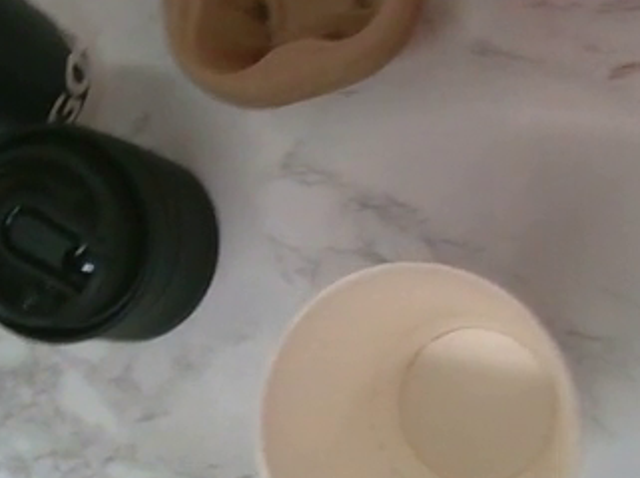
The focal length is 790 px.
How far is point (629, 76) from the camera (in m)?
0.308
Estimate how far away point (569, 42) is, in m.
0.318
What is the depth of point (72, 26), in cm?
41.0
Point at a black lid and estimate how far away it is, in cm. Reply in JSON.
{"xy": [48, 239], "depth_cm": 29.9}
